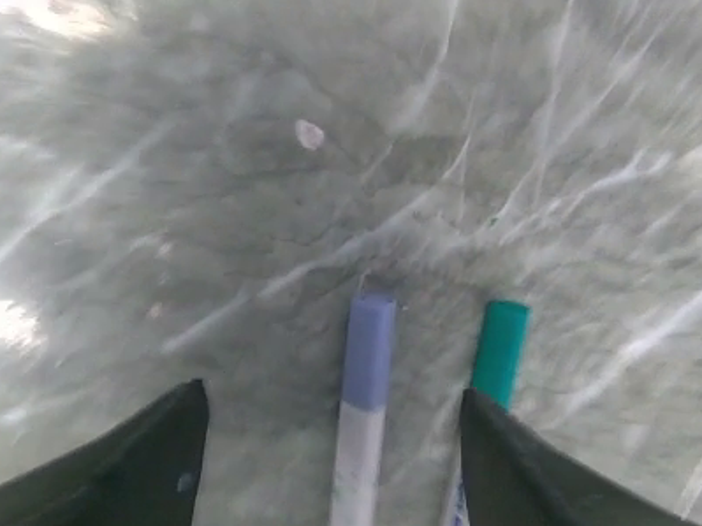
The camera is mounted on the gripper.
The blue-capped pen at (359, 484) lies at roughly 19.9 cm from the camera.
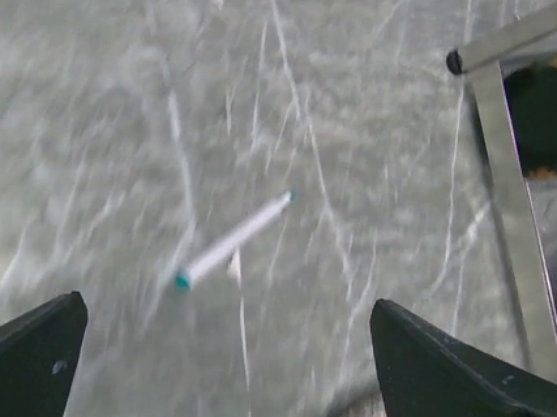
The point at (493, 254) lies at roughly 47.7 cm from the camera.
